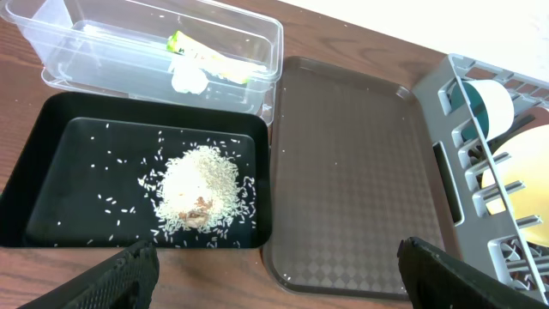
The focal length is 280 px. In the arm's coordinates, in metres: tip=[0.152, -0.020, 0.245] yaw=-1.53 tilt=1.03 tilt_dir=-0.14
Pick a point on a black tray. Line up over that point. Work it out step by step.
Black tray: pixel (54, 215)
Spot straight below the gripper: (208, 301)
Error right in the picture: about -0.175 m
Error up in the picture: about 0.078 m
Picture right, in the arm's axes = (cos(yaw), sin(yaw)) = (cos(-1.53), sin(-1.53)) = (0.041, -0.999)
Picture up, in the arm's axes = (-sin(yaw), cos(yaw)) = (0.999, 0.041)
Move = error right * picture right + error up * picture up = -0.175 * (0.041, -0.999) + 0.078 * (0.999, 0.041) = (0.071, 0.178) m
New position = tip + move = (0.152, -0.020) + (0.071, 0.178) = (0.223, 0.158) m
Length of the move = sqrt(0.071^2 + 0.178^2) = 0.192 m
Already lined up (within 0.02 m)? 0.192 >= 0.02, so no
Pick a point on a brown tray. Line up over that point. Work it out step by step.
Brown tray: pixel (357, 183)
Spot straight below the gripper: (208, 301)
Error right in the picture: about 0.205 m
Error up in the picture: about 0.168 m
Picture right, in the arm's axes = (cos(yaw), sin(yaw)) = (cos(-1.53), sin(-1.53)) = (0.041, -0.999)
Picture up, in the arm's axes = (-sin(yaw), cos(yaw)) = (0.999, 0.041)
Move = error right * picture right + error up * picture up = 0.205 * (0.041, -0.999) + 0.168 * (0.999, 0.041) = (0.176, -0.198) m
New position = tip + move = (0.152, -0.020) + (0.176, -0.198) = (0.328, -0.218) m
Length of the move = sqrt(0.176^2 + (-0.198)^2) = 0.265 m
Already lined up (within 0.02 m)? 0.265 >= 0.02, so no
